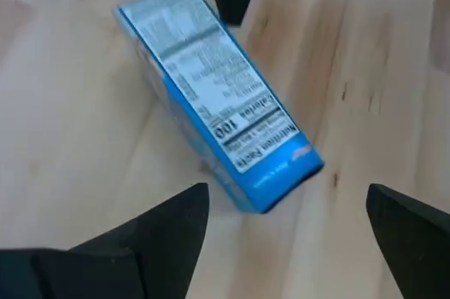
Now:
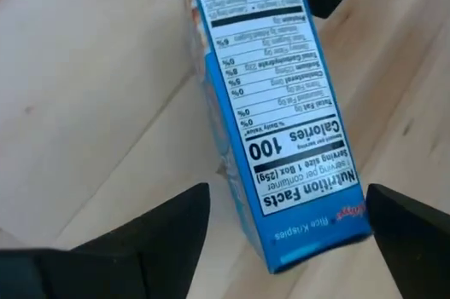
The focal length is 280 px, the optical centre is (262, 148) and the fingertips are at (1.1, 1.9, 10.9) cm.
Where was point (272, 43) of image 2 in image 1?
[206, 57]
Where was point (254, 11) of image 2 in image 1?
[186, 40]
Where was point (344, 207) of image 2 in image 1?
[295, 150]
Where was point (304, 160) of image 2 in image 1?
[255, 128]
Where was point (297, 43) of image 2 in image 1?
[224, 51]
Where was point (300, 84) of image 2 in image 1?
[236, 78]
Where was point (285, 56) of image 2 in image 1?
[219, 63]
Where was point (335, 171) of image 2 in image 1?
[280, 128]
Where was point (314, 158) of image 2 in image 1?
[262, 124]
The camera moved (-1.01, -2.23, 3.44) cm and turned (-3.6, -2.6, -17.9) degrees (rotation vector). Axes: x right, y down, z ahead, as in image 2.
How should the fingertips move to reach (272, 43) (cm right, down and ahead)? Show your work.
Same point in image 1: (206, 57)
Lens distortion: small, but the shift is too small to rely on once the turn is undone
Estimated depth ≈ 9.0 cm
Right of the camera = (x − centre x) × depth ÷ focal length = (272 − 262) × 9.0 ÷ 280 = 0.3 cm
Down from the camera = (y − centre y) × depth ÷ focal length = (43 − 148) × 9.0 ÷ 280 = -3.4 cm
Offset = (right, down, depth) − fingertips = (0.3, -3.4, 9.0) − (1.1, 1.9, 10.9) = (-0.8, -5.3, -1.9) cm
Is that point where the fingertips would close? no
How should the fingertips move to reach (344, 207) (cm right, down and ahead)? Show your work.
Same point in image 1: (295, 150)
Lens distortion: small
Without the rotation = (295, 150) rotated by (3.6, 2.6, 17.9) degrees = (308, 145)
Shift in y = 145 − 207 = -62 px
Pixels from centre = 145 − 148 = -3 px
Depth = (focal length × move down − pixels from centre × move ahead) ÷ shift = (280 × (-2.23) − (-3) × 3.44) ÷ (-62) = (-624.4 − (-10.32)) ÷ (-62) = -614.08 ÷ (-62) = 9.9 cm
Right of the camera = (x − centre x) × depth ÷ focal length = (344 − 262) × 9.9 ÷ 280 = 2.9 cm
Down from the camera = (y − centre y) × depth ÷ focal length = (207 − 148) × 9.9 ÷ 280 = 2.1 cm
Offset = (right, down, depth) − fingertips = (2.9, 2.1, 9.9) − (1.1, 1.9, 10.9) = (1.8, 0.2, -1.0) cm
Is that point where the fingertips would close? yes
